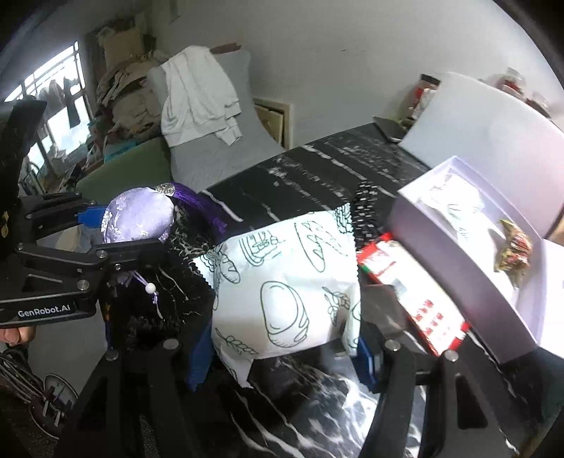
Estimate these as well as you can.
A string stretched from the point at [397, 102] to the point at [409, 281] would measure 0.593 m.
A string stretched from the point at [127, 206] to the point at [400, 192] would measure 0.229 m.
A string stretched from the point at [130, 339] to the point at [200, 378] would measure 0.133 m.
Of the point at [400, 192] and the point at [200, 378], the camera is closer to the point at [200, 378].
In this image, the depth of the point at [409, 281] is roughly 0.176 m.
